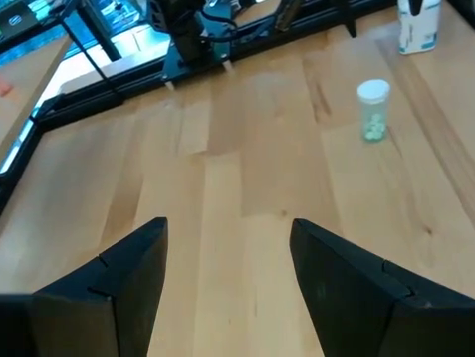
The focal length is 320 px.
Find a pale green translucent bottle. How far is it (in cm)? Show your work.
Pixel: (373, 89)
Endpoints: (361, 110), (386, 110)
Span in pixels = 386 - 361 = 25 px
Real span ≈ 2.2 cm
Distance = focal length * real span / span in pixels = 320 * 2.2 / 25 = 28.2 cm
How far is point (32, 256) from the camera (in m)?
0.45
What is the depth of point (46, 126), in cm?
67.2
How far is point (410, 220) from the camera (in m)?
0.27
